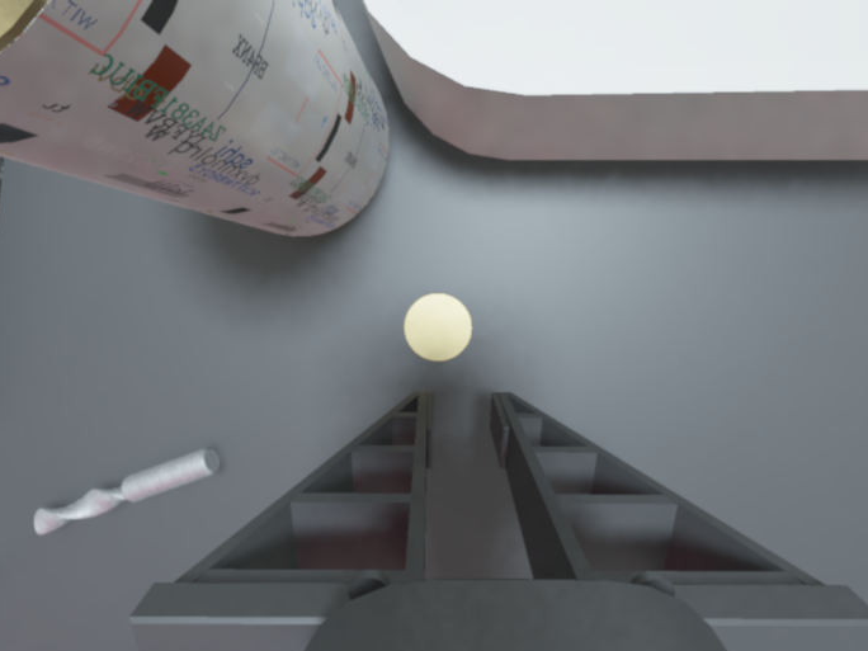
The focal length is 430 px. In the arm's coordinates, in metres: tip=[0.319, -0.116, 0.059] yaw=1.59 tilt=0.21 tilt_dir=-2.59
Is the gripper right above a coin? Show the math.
Coin: pixel (438, 326)
Spot straight below the gripper: (464, 388)
Error right in the image ≈ -0.010 m
Error up in the image ≈ 0.023 m
Image right, in the arm's axes = (cos(yaw), sin(yaw)) = (cos(1.59), sin(1.59)) = (-0.019, 1.000)
Image up, in the arm's axes = (-sin(yaw), cos(yaw)) = (-1.000, -0.019)
Move = error right · image right + error up · image up = -0.010 · (-0.019, 1.000) + 0.023 · (-1.000, -0.019) = (-0.023, -0.010) m
Goal = tip + move = (0.319, -0.116) + (-0.023, -0.010) = (0.296, -0.126) m
Length of the move = √((-0.023)² + (-0.010)²) = 0.025 m
Lined up (within 0.02 m)? 0.025 ≥ 0.02, so no
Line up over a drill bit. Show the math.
Drill bit: pixel (132, 489)
Spot straight below the gripper: (464, 388)
Error right in the image ≈ -0.129 m
Error up in the image ≈ -0.044 m
Image right, in the arm's axes = (cos(yaw), sin(yaw)) = (cos(1.59), sin(1.59)) = (-0.019, 1.000)
Image up, in the arm's axes = (-sin(yaw), cos(yaw)) = (-1.000, -0.019)
Move = error right · image right + error up · image up = -0.129 · (-0.019, 1.000) + (-0.044) · (-1.000, -0.019) = (0.046, -0.128) m
Goal = tip + move = (0.319, -0.116) + (0.046, -0.128) = (0.365, -0.244) m
Length of the move = √(0.046² + (-0.128)²) = 0.136 m
Lined up to begin with (within 0.02 m)? 0.136 ≥ 0.02, so no
